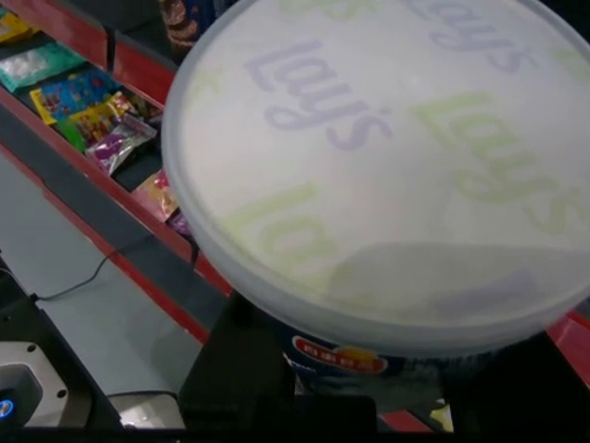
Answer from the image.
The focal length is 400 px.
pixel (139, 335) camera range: 1216 mm
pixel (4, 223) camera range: 1460 mm
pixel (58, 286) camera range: 1322 mm
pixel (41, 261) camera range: 1373 mm
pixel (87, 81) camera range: 1043 mm
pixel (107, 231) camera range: 1321 mm
